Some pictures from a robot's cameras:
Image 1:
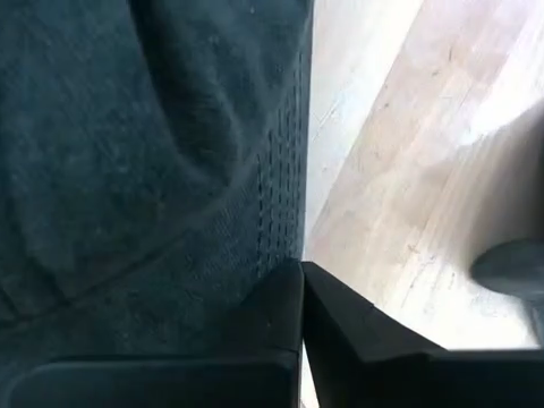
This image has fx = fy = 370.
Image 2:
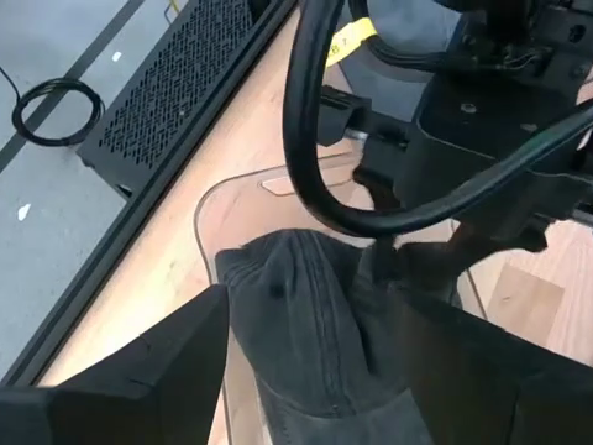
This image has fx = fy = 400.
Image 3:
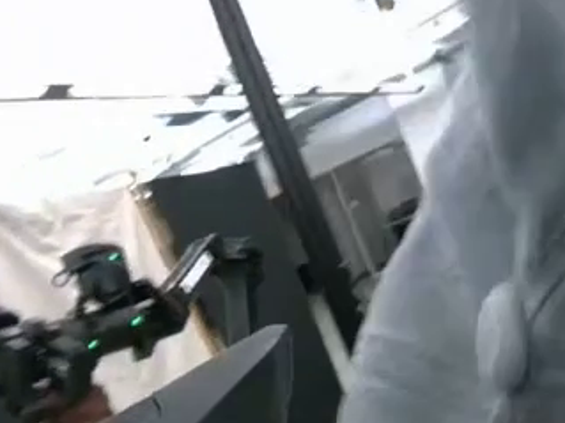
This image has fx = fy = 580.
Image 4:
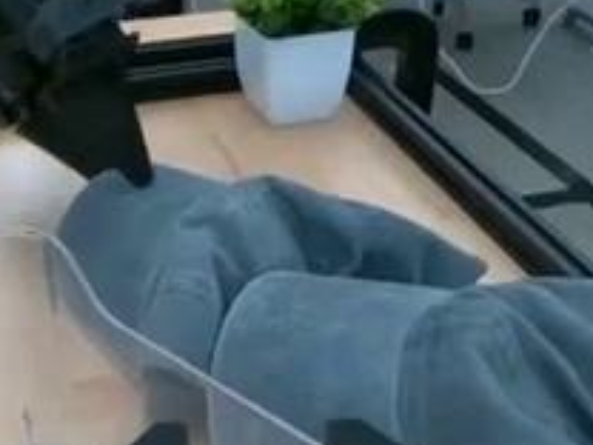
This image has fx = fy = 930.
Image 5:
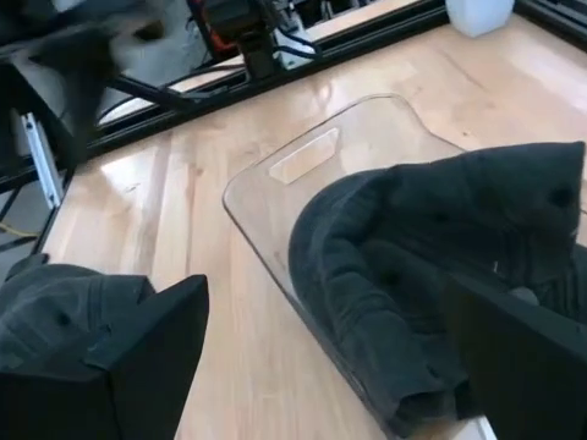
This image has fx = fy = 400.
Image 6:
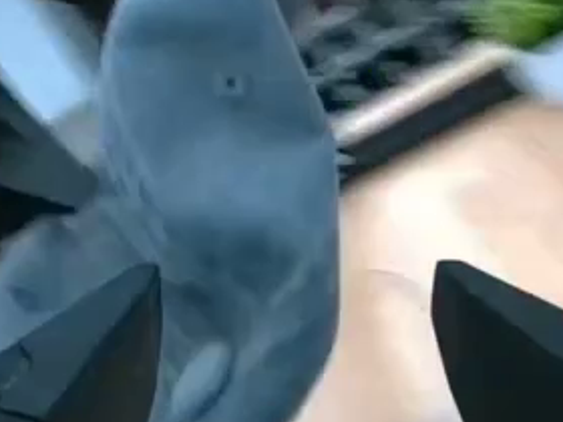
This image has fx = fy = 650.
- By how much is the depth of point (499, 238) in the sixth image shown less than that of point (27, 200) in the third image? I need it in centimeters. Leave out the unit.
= 181.3
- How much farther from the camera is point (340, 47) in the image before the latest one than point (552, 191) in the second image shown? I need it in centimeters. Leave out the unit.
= 48.1
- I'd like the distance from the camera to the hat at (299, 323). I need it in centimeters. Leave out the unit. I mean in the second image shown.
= 25.4
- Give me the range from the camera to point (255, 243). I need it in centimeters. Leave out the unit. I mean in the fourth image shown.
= 43.3
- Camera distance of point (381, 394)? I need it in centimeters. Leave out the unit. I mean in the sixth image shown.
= 45.8
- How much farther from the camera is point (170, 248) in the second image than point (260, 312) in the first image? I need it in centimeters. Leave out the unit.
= 29.7
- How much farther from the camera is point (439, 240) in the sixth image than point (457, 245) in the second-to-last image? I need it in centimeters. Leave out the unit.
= 32.8
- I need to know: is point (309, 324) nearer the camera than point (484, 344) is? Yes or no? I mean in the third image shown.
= No.
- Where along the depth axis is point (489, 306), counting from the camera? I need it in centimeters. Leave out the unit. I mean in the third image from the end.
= 36.8
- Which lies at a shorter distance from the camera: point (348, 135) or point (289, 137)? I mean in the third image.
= point (289, 137)
